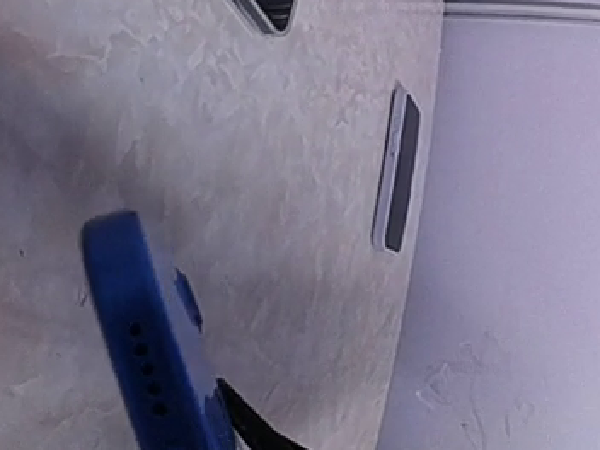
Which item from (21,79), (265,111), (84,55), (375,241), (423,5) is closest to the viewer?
(21,79)

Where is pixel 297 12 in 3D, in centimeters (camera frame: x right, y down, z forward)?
(0.0, -12.6, 34.5)

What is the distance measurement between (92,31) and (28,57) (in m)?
0.03

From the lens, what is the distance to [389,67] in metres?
0.53

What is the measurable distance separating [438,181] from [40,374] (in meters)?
0.67

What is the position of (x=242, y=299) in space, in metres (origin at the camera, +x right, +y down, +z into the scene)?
(-0.031, 0.041, 0.329)

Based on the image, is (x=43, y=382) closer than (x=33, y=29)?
No

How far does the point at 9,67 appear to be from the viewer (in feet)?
0.54

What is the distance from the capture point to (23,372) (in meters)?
0.19

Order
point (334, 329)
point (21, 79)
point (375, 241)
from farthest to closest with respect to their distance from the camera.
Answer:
point (375, 241) > point (334, 329) > point (21, 79)

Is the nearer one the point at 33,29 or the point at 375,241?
the point at 33,29

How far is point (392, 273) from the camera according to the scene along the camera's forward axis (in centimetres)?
63.3

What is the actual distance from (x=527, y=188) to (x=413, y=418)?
1.086 feet

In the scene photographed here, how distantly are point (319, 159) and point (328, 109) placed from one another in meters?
0.04

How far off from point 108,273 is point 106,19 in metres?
0.17

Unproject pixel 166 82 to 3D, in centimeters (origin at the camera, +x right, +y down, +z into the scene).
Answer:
(-5.5, -5.9, 24.0)

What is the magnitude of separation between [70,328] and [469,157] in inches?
26.30

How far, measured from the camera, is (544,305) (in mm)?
716

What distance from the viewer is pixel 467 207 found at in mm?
775

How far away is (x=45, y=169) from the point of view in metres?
0.19

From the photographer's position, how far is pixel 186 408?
0.210 ft

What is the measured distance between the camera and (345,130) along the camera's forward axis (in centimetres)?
44.2

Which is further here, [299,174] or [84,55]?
[299,174]
